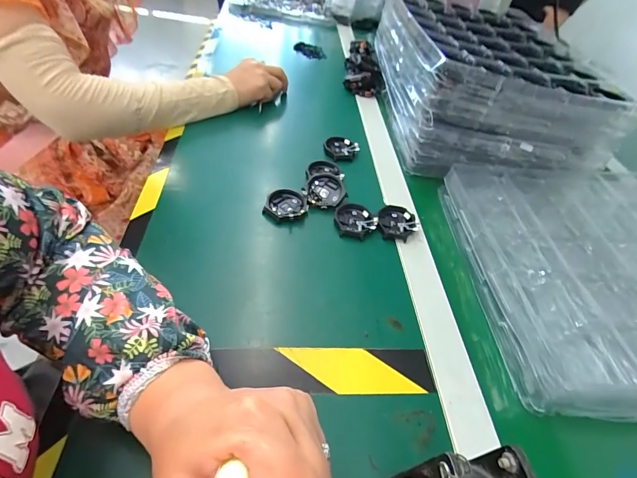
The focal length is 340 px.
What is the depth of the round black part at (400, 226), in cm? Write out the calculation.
Edge pixels: (377, 223), (418, 223)
True size ≈ 5.2 cm
Size in pixels = 418 - 377 = 41 px
Depth = focal length · true size / size in pixels = 340 · 5.2 / 41 = 43.1 cm
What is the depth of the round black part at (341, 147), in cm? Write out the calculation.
Edge pixels: (323, 149), (359, 149)
True size ≈ 5.7 cm
Size in pixels = 359 - 323 = 36 px
Depth = focal length · true size / size in pixels = 340 · 5.7 / 36 = 53.8 cm
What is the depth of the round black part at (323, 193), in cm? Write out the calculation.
Edge pixels: (304, 191), (346, 191)
True size ≈ 5.4 cm
Size in pixels = 346 - 304 = 42 px
Depth = focal length · true size / size in pixels = 340 · 5.4 / 42 = 43.7 cm
